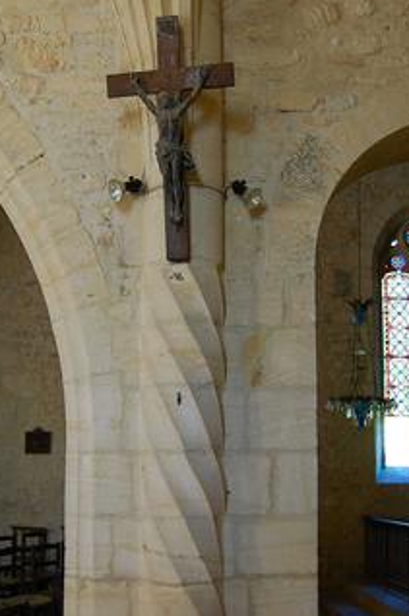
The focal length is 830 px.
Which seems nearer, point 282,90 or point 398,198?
point 282,90

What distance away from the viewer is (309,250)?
4.19m

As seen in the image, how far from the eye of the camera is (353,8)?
4466 mm

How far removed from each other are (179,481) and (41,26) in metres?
2.42

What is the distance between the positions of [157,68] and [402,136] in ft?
4.71

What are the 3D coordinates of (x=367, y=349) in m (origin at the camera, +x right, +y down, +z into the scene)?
(1.95, 0.51, 9.97)

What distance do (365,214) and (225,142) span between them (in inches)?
250

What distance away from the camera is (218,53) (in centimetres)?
426

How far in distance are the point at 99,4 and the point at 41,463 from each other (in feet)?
19.4

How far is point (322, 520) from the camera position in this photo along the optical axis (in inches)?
366

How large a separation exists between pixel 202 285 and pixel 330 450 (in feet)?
19.7

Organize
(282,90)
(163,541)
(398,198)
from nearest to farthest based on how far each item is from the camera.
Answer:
(163,541) < (282,90) < (398,198)

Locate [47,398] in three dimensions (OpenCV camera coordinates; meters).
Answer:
(-1.78, 1.02, 9.29)

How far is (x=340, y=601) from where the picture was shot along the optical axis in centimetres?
848

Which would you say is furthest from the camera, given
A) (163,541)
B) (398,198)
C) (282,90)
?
(398,198)

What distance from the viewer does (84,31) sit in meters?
4.37

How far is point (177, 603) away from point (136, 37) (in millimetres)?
2681

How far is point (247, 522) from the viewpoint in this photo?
395cm

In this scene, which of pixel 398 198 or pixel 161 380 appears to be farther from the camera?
pixel 398 198

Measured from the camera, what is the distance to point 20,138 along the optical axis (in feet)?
13.9

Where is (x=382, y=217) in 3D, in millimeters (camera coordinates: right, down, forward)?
(2181, -1089, 10323)

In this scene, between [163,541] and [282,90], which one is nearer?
[163,541]

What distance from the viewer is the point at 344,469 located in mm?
9456
